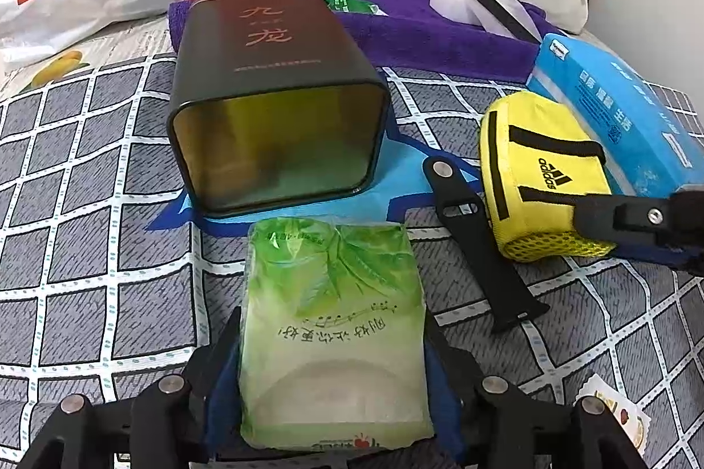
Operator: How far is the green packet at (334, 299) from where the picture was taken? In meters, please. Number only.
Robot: 0.103
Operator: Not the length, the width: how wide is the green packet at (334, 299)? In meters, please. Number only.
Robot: 0.053
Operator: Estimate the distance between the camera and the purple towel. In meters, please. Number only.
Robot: 0.212
